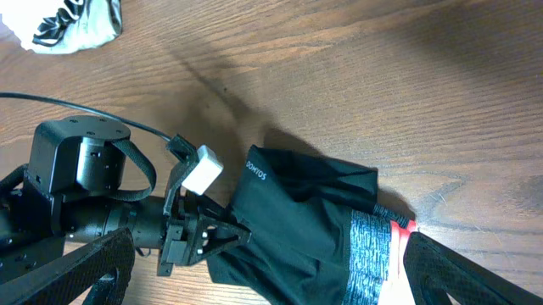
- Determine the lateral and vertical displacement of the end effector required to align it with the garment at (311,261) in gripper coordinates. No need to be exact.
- It's 5 centimetres right and 17 centimetres down.
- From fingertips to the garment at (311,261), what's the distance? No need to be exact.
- It's 23 centimetres.
